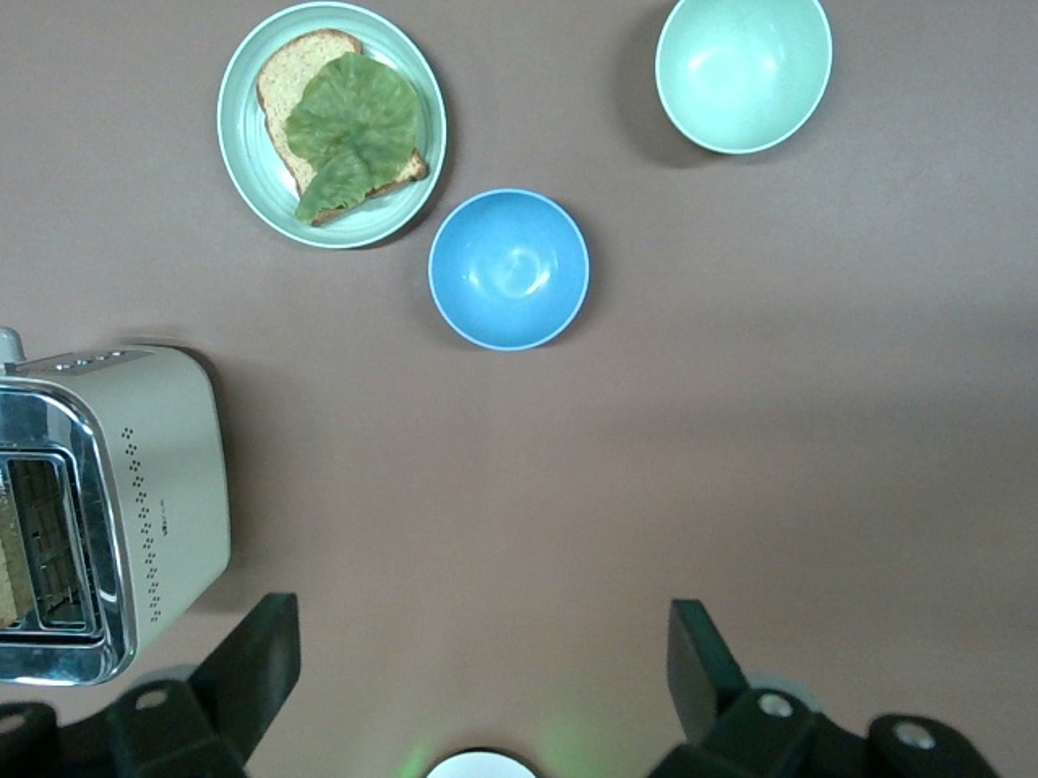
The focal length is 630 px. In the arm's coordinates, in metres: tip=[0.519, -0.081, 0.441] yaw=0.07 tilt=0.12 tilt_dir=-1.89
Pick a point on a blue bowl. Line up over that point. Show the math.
Blue bowl: pixel (510, 271)
Going straight down, the gripper lands at: (533, 370)
Gap right in the picture ≈ -0.019 m
Gap up in the picture ≈ 0.093 m
Picture right, in the arm's axes = (cos(yaw), sin(yaw)) = (cos(0.07), sin(0.07)) = (0.998, 0.070)
Picture up, in the arm's axes = (-sin(yaw), cos(yaw)) = (-0.070, 0.998)
Move = gap right × picture right + gap up × picture up = -0.019 × (0.998, 0.070) + 0.093 × (-0.070, 0.998) = (-0.025, 0.091) m
Goal = tip + move = (0.519, -0.081) + (-0.025, 0.091) = (0.494, 0.010) m
Length of the move = √((-0.025)² + 0.091²) = 0.094 m
Already lined up (within 0.02 m)? 0.094 ≥ 0.02, so no
